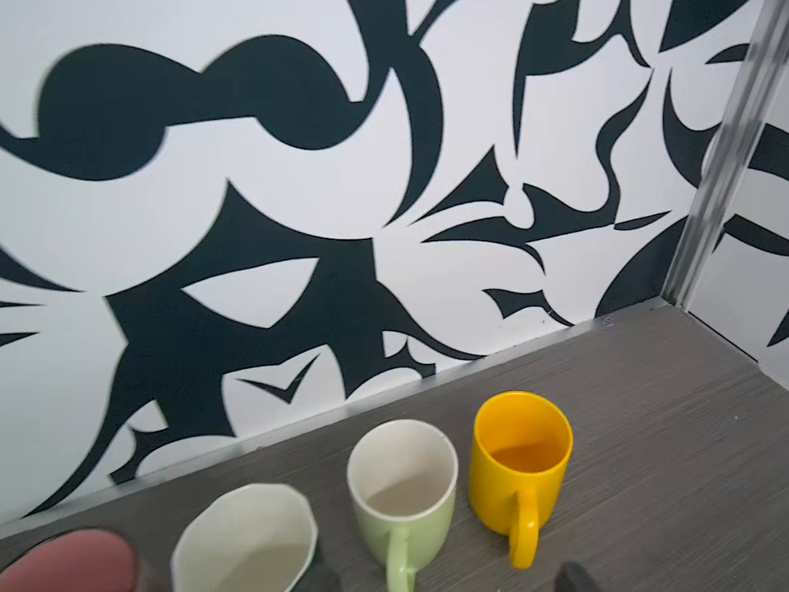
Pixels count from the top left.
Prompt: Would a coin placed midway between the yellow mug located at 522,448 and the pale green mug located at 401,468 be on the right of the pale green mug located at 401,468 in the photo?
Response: Yes

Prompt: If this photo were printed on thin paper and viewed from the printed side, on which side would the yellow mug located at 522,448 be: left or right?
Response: Right

